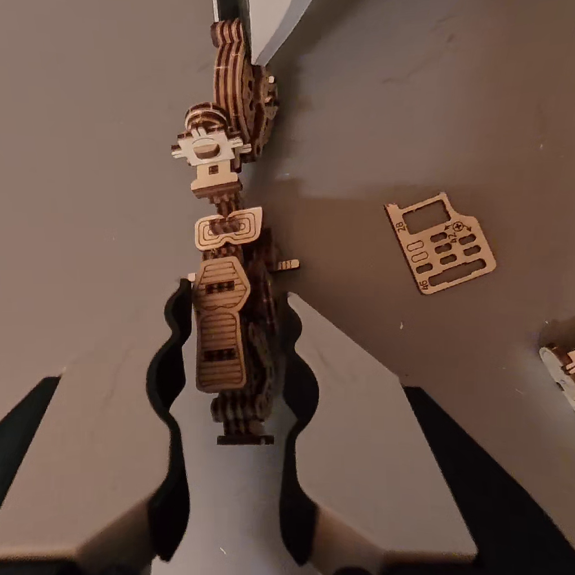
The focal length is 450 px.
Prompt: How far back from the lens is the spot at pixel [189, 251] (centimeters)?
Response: 18.5 cm

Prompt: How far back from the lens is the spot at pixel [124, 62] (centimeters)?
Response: 20.3 cm

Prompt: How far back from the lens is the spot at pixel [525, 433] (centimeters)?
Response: 16.6 cm

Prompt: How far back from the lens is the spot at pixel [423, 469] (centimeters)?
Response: 7.6 cm

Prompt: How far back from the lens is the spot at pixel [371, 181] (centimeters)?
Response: 18.8 cm

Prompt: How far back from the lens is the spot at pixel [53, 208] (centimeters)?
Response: 19.1 cm

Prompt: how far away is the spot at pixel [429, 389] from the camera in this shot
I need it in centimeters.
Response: 17.1 cm

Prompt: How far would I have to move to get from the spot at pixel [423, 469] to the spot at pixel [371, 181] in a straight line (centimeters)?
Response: 13.3 cm

